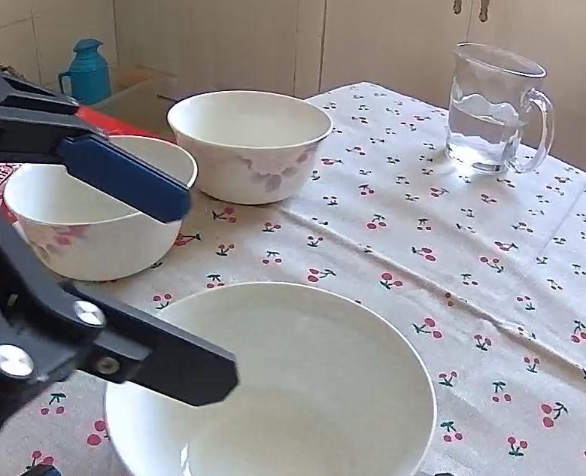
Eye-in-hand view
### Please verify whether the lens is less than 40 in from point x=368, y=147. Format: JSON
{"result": true}

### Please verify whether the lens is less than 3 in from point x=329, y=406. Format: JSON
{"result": false}

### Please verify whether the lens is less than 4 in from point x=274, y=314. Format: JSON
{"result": false}

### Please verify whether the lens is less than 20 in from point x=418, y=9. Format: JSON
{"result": false}

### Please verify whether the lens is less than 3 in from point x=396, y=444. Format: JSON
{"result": false}

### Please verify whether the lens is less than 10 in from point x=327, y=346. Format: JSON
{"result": true}

